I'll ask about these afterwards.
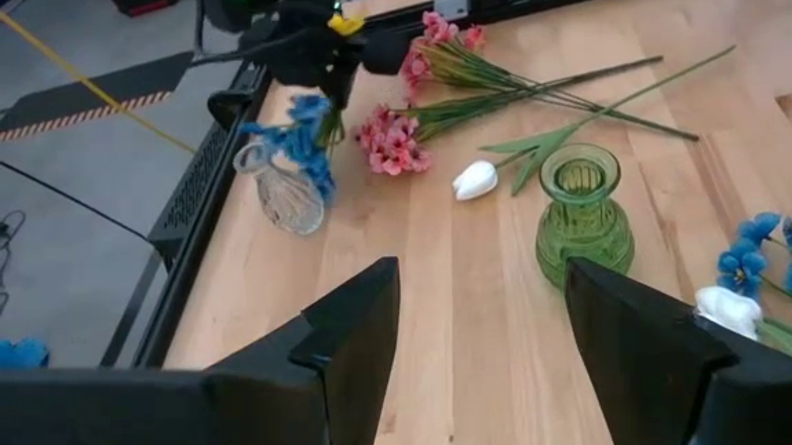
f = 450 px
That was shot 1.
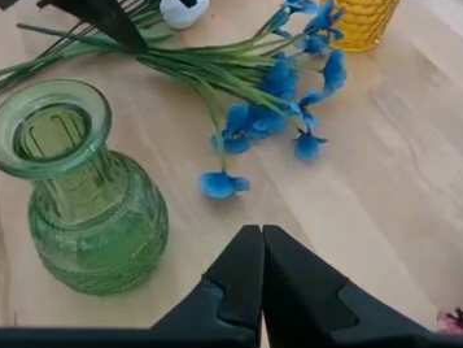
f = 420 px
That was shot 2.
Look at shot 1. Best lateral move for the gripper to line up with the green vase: right.
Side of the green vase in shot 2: left.
